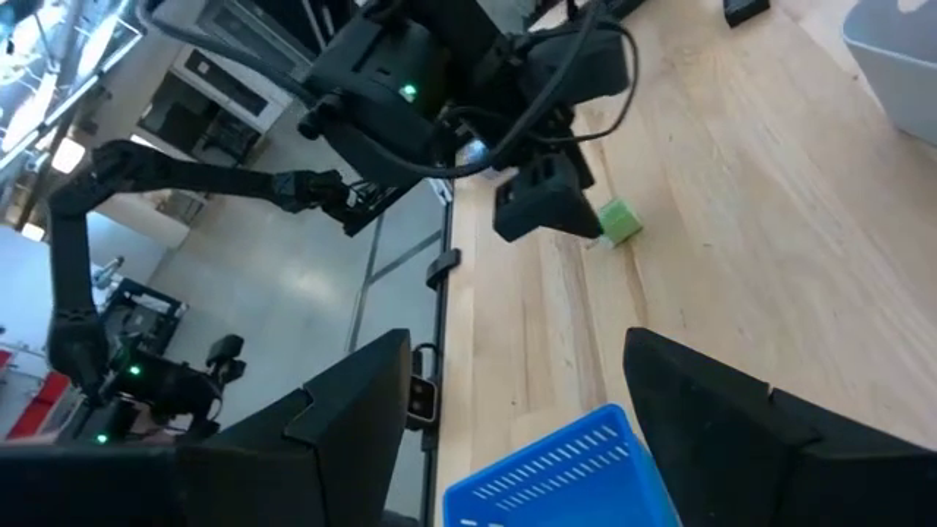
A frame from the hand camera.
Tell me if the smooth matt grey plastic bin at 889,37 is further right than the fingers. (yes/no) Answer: Yes.
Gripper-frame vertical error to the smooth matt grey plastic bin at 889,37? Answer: Up by 8.6 centimeters.
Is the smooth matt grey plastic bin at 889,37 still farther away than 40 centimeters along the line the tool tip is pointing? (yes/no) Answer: No.
